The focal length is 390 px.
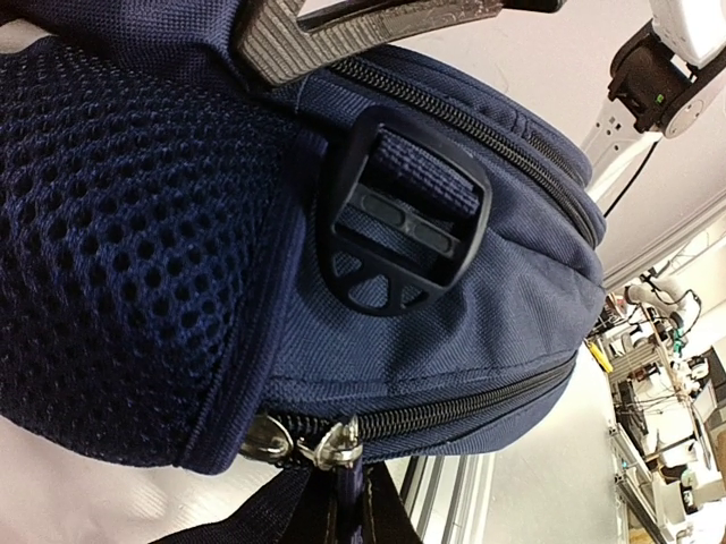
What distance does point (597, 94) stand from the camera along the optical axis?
541 millimetres

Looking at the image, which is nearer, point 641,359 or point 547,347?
point 547,347

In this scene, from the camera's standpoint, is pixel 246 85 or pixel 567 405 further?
pixel 567 405

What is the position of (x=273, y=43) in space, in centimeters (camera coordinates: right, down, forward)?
(-1.8, -4.9, 7.5)

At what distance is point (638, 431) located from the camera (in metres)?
2.375

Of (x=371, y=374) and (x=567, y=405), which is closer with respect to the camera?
(x=371, y=374)

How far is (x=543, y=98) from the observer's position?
58.0 centimetres

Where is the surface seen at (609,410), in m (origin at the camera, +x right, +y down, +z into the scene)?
(0.586, 0.333, 0.706)

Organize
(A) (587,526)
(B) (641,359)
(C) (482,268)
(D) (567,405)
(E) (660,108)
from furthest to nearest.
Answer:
1. (B) (641,359)
2. (D) (567,405)
3. (A) (587,526)
4. (E) (660,108)
5. (C) (482,268)

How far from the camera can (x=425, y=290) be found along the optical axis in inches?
3.15

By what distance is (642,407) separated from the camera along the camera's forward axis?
2462mm

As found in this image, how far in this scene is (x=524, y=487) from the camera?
341 millimetres

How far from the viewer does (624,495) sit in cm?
52.3

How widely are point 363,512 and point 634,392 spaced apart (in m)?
3.671

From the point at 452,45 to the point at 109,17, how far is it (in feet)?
2.187

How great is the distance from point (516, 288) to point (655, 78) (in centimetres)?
33.5

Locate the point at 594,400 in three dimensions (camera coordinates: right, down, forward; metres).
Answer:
(0.498, 0.279, 0.655)

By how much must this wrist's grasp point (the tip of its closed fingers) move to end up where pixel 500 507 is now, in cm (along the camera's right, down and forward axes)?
(14.0, 17.9, 20.7)

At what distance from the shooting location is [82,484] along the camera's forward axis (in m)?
0.133

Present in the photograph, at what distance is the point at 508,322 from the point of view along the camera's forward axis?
108 millimetres

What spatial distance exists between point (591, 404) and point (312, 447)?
773 millimetres

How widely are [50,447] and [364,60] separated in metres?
0.211

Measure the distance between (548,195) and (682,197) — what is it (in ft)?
2.269

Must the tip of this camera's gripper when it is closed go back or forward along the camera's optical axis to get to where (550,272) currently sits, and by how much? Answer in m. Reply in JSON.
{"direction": "forward", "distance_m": 0.035}

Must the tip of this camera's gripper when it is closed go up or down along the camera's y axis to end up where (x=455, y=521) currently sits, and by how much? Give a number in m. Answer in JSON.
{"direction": "down", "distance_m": 0.156}

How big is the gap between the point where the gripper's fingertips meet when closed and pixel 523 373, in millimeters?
62

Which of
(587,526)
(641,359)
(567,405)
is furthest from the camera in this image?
(641,359)
